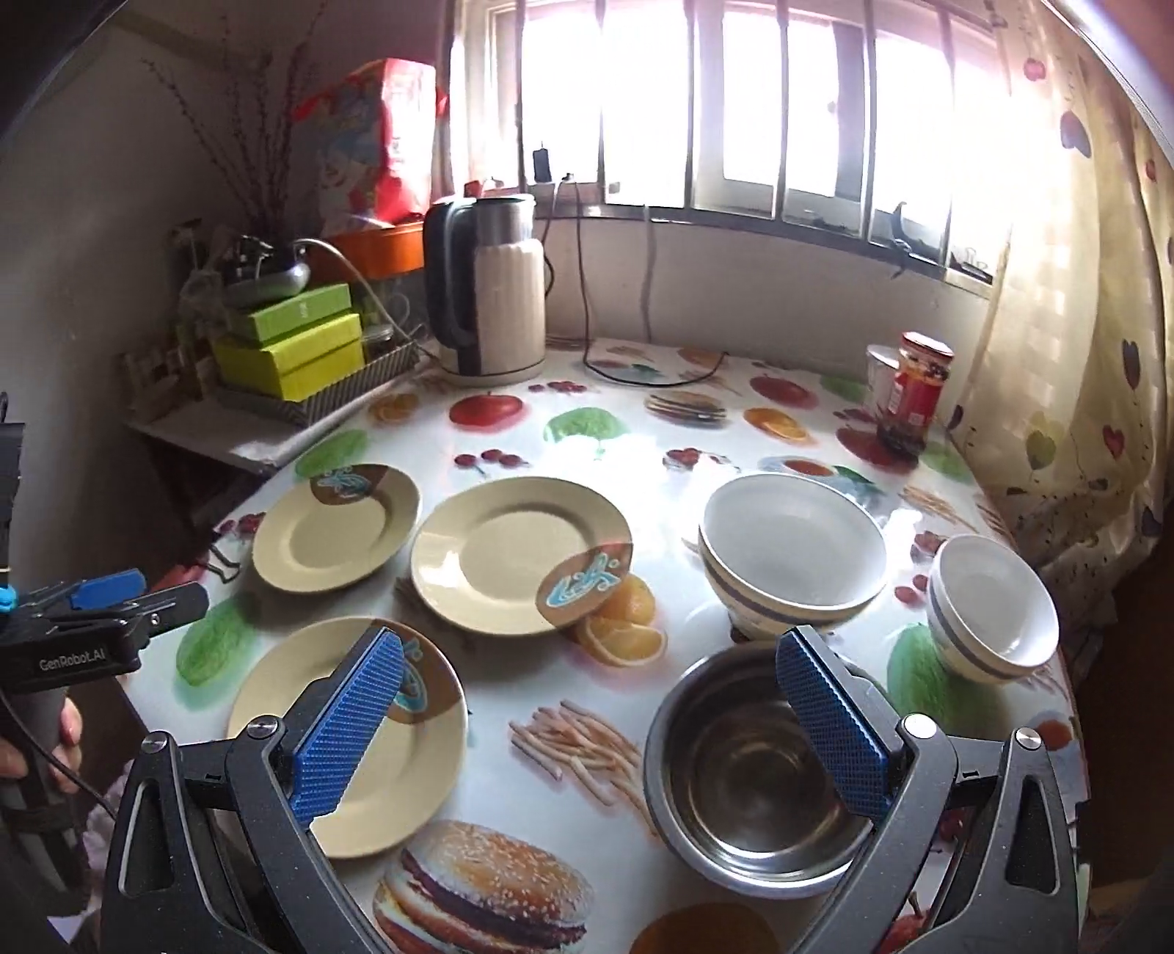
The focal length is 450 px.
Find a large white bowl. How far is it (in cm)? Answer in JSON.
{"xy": [789, 551], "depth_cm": 25.8}
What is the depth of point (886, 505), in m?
0.355
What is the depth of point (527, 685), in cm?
23.1
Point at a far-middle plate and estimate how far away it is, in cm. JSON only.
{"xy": [519, 555], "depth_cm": 30.0}
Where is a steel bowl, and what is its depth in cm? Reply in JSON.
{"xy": [739, 793], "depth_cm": 17.5}
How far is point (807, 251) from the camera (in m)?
0.542
